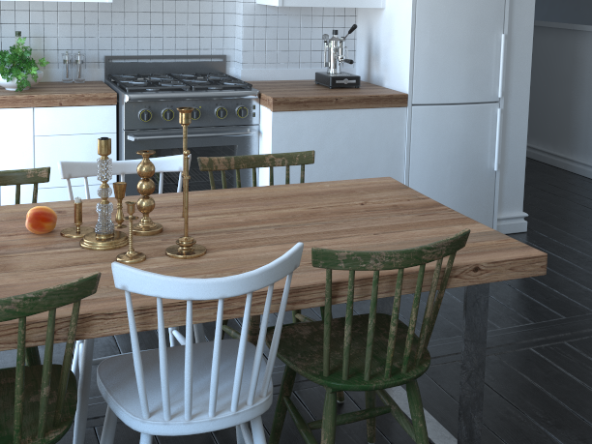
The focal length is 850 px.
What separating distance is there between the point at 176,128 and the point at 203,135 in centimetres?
15

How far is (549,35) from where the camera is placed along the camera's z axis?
6.84 metres

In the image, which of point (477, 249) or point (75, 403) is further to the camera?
point (477, 249)

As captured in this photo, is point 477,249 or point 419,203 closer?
point 477,249

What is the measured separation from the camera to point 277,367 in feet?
11.2

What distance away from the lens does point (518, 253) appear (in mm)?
2465

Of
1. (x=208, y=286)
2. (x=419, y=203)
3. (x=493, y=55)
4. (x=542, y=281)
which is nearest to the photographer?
(x=208, y=286)

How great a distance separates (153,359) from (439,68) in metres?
2.72

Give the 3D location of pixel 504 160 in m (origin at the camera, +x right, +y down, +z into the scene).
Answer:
(1.24, -0.36, 5.00)

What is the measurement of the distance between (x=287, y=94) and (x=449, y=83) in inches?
35.9

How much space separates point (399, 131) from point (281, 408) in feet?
7.52

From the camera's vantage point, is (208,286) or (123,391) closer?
(208,286)

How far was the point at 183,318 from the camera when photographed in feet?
6.93

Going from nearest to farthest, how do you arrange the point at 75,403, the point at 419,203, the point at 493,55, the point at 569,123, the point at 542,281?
the point at 75,403 < the point at 419,203 < the point at 542,281 < the point at 493,55 < the point at 569,123

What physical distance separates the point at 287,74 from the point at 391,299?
220cm

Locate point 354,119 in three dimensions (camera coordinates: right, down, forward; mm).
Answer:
(310, -542, 4504)

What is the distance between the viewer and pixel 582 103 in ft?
21.5

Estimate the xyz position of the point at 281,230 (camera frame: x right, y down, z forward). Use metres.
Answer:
(-0.04, 0.02, 2.68)

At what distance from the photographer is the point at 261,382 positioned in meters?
2.32

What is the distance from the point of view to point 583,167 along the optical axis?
261 inches

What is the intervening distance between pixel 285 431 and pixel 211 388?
92 cm

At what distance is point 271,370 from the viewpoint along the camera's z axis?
2214 millimetres

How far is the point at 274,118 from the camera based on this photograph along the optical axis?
14.2 ft
